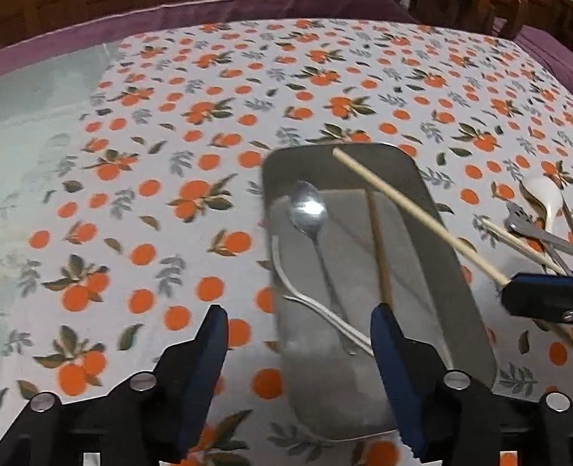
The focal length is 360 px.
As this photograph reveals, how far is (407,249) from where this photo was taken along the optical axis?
0.280 metres

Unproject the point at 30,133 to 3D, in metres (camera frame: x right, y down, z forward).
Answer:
(-0.358, -0.135, 0.388)

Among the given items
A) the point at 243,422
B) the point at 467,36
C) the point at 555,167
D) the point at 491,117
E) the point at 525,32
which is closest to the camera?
the point at 243,422

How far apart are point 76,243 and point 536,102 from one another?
0.662 metres

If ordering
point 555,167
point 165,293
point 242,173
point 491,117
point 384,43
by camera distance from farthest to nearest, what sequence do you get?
point 384,43 > point 491,117 > point 555,167 > point 242,173 > point 165,293

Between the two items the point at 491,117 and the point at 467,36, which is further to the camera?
the point at 467,36

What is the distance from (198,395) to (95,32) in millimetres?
1189

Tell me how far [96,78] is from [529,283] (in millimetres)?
584

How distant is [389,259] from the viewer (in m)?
0.274

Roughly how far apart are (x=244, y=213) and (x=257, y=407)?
0.523 ft

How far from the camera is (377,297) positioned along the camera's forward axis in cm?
25.4

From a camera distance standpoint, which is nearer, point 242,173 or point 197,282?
point 197,282

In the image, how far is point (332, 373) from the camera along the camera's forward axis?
22.1 cm

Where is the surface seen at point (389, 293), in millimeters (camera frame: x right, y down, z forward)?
(76, 45, 255)

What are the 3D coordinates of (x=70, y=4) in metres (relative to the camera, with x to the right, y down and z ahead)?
(-0.815, -0.832, 0.934)

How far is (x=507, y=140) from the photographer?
379 mm

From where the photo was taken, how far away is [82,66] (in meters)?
0.493

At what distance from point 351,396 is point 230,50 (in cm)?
49.7

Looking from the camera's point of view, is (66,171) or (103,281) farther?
(66,171)

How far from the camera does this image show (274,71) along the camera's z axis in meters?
0.451

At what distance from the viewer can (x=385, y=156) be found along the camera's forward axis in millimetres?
282

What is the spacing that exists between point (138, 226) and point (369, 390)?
0.746ft

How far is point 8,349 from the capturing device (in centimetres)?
21.6
